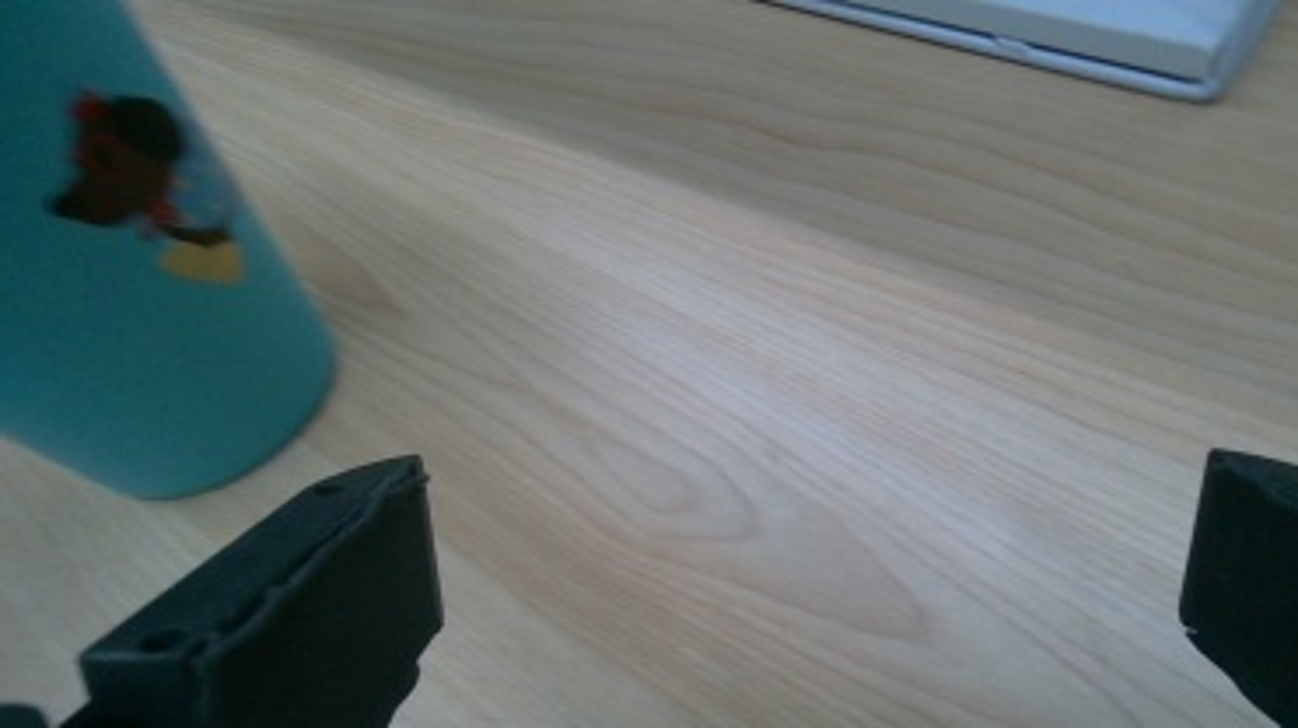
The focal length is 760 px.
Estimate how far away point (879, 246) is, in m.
0.196
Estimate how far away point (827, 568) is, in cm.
14.6
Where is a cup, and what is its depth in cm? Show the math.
Location: (166, 351)
Endpoints: (166, 75), (166, 495)
Apparent span = 495 − 75 = 420 px
Real span ≈ 8.7 cm
Depth = focal length × real span / apparent span = 760 × 8.7 / 420 = 15.7 cm
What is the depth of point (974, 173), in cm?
20.9
